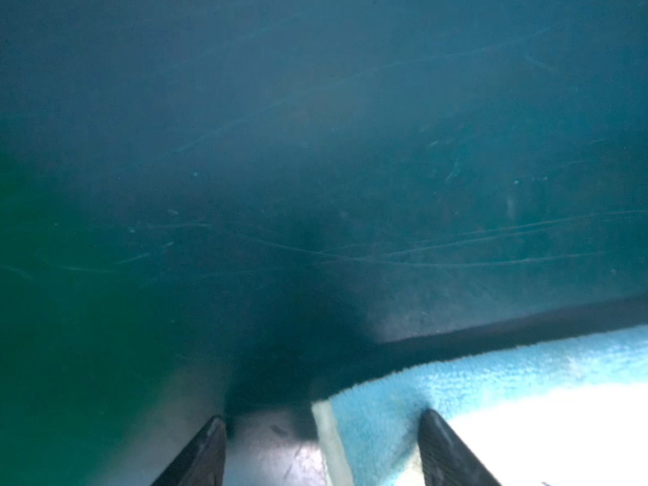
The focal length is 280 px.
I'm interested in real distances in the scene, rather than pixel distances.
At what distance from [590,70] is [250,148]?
0.120m

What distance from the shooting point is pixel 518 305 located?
10.2 cm

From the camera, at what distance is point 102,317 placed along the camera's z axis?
0.305ft

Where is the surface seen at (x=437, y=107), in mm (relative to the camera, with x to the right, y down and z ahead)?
(39, -43, 97)

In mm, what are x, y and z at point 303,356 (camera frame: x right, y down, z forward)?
(-7, 38, 97)

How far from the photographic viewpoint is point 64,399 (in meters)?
0.093

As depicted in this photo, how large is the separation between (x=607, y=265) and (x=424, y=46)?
100 millimetres

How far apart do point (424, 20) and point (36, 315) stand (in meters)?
0.159

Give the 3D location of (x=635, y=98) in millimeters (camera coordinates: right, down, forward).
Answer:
(110, -48, 102)

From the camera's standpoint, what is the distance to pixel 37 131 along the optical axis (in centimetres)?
9.0

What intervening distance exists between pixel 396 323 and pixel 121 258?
0.097 m

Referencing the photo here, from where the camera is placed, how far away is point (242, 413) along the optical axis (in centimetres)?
9.7

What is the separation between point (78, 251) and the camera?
0.301ft

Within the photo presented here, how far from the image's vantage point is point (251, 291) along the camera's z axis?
3.77 inches

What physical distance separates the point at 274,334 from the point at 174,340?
3.4 cm

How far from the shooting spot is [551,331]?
0.102 m

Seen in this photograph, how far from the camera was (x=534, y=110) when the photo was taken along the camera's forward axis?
3.92 inches

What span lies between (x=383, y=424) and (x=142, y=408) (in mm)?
84
